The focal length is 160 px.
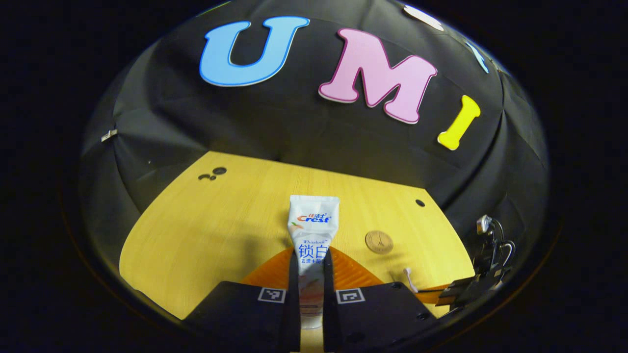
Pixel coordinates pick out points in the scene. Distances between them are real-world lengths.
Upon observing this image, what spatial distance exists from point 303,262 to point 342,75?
0.476m

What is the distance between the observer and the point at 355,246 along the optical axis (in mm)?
358

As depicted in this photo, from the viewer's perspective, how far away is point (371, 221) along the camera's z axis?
0.446 metres

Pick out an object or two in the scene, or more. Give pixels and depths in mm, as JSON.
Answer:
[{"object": "white toothpaste tube", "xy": [312, 230], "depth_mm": 131}, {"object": "coaster", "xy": [379, 241], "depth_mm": 379}]

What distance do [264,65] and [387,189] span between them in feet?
2.284

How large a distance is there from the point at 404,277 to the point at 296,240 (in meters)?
0.366

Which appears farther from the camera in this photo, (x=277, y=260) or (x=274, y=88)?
(x=274, y=88)

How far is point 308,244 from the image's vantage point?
0.124m

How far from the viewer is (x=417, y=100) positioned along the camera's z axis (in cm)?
37.3

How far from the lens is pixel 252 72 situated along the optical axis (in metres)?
0.317

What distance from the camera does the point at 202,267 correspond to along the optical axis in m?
0.212

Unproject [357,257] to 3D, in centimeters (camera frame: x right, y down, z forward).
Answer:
(10.9, 21.4, 32.8)

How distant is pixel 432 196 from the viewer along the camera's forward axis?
707 mm

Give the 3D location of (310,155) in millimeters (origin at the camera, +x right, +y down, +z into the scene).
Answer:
(-10, -101, 573)

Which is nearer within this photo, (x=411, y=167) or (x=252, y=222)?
(x=252, y=222)

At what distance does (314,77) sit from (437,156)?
61.5 centimetres

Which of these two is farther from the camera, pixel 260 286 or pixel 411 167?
pixel 411 167

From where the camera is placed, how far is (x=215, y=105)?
39.0 cm
